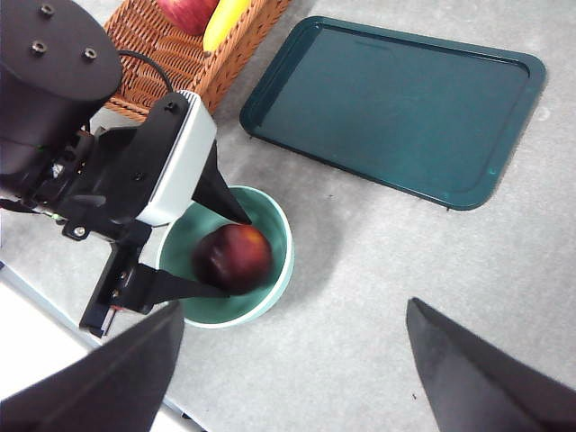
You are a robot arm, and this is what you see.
(1) What's the lateral misalignment of the green bowl located at <199, 220> relative to the jaws?
Solution: 0.085 m left
(2) What's the lateral misalignment of the dark tray located at <418, 114> relative to the jaws?
Solution: 0.116 m right
(3) From the tips of the fingers, how far forward along the approach axis is the dark tray located at <418, 114>?
Solution: 0.287 m
(4) How far does the hand need to go straight ahead to be even with the green bowl located at <199, 220>?
Solution: 0.229 m
